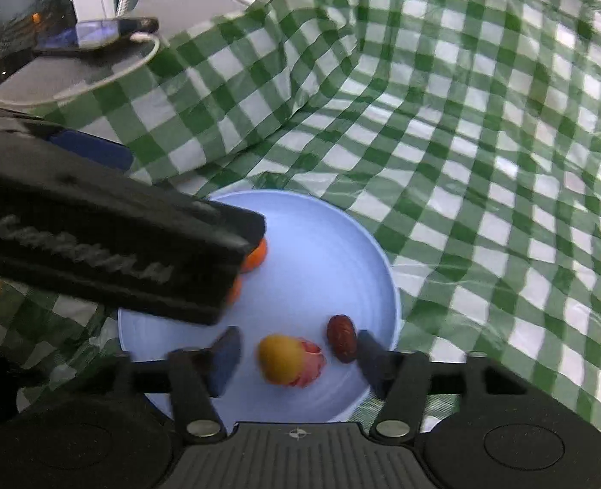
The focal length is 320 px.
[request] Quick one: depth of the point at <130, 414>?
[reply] 5.4 cm
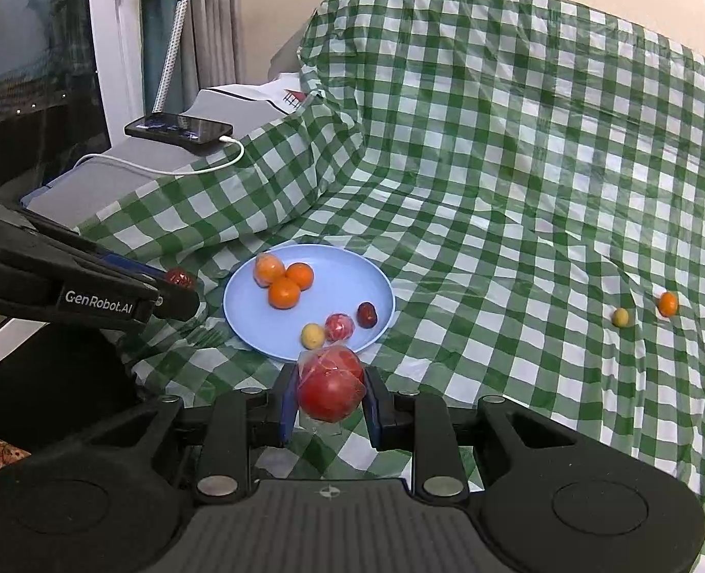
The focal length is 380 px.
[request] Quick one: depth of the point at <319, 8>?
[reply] 70.2 cm
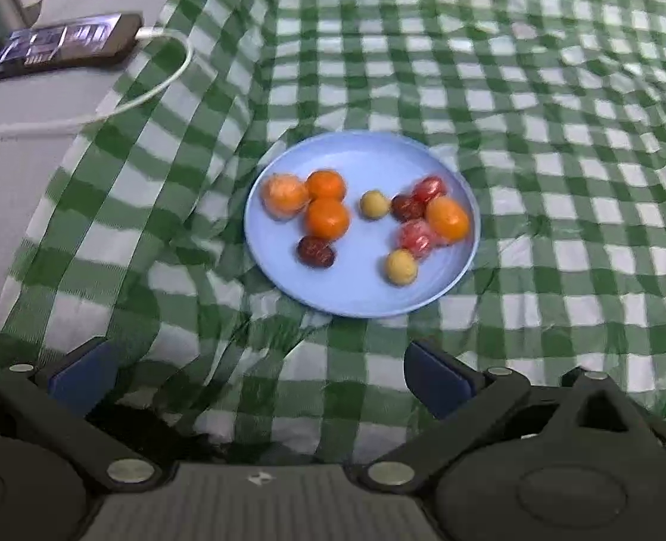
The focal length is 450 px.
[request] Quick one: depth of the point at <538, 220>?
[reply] 39.6 cm
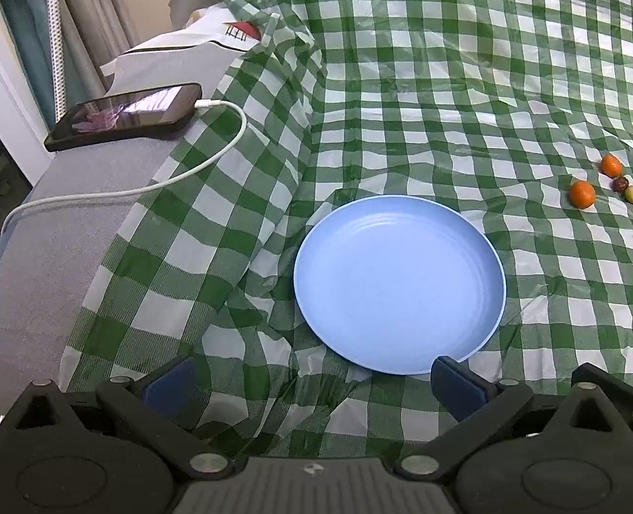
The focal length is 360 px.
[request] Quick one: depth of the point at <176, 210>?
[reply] 26.3 cm
